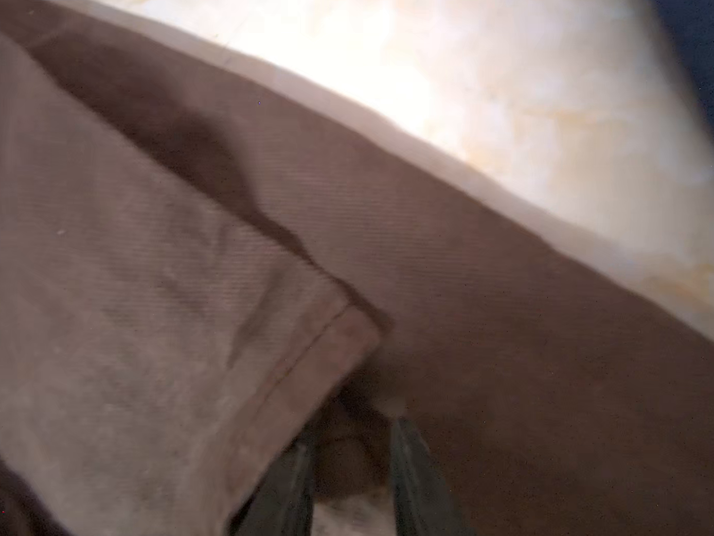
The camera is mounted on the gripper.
[INFO] point (379, 290) camera distance: 10.3 cm.
[INFO] distance from camera to point (347, 171): 10.6 cm.
[INFO] measured depth of point (176, 377): 9.7 cm.
[INFO] point (402, 490) to point (102, 522) straight line: 9.1 cm.
[INFO] more distant: point (402, 490) or point (102, 522): Point (102, 522).
